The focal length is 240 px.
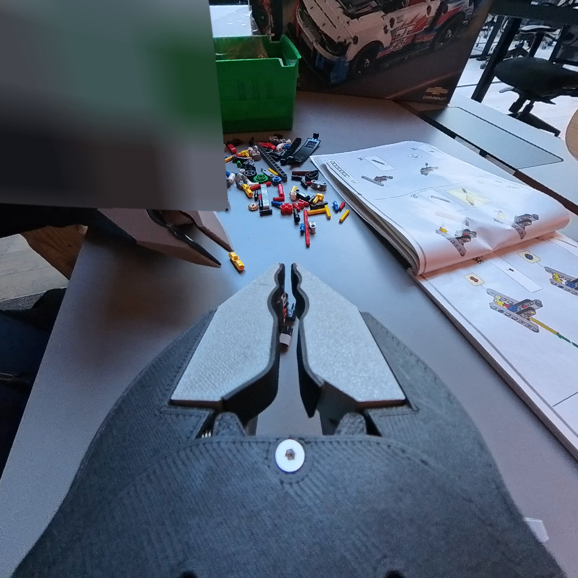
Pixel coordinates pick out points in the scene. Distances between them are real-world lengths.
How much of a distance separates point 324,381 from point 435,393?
3.0 centimetres

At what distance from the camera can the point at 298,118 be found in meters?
0.49

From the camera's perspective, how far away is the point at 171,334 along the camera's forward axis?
20.6cm

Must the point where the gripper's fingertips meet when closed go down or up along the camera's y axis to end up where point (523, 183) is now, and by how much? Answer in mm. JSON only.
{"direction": "up", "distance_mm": 135}

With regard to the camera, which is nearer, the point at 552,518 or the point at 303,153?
the point at 552,518

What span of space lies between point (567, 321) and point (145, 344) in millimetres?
353

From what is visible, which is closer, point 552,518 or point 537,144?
point 552,518

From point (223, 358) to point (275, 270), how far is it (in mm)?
59

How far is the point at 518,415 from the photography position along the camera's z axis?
0.547 feet

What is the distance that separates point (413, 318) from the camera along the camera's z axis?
213 mm

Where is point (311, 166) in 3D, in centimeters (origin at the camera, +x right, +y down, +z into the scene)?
(3.5, -19.1, 37.8)

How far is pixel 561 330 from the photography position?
199mm

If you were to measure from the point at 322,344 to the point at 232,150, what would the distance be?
0.41 meters

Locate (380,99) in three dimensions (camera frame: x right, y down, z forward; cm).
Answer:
(21.1, -44.0, 56.2)

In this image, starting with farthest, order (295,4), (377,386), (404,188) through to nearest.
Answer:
(295,4)
(404,188)
(377,386)

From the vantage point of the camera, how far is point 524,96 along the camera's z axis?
1.66 m

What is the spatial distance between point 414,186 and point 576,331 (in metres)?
0.22

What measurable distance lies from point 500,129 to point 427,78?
0.19 m

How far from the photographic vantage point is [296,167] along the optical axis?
1.234ft

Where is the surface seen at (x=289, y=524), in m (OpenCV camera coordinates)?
(0.000, 0.040, 0.041)

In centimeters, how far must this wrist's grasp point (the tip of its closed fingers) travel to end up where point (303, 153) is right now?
32.1

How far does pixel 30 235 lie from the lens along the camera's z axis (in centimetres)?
81.3

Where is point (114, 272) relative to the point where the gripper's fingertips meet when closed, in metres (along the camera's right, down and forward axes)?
(-0.178, -0.002, 0.095)

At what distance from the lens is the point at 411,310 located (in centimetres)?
21.9

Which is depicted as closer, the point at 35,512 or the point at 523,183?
the point at 35,512

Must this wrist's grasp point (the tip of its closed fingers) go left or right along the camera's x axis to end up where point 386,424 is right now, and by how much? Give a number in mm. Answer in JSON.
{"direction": "right", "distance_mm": 24}

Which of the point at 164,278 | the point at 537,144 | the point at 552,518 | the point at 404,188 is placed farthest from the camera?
the point at 537,144
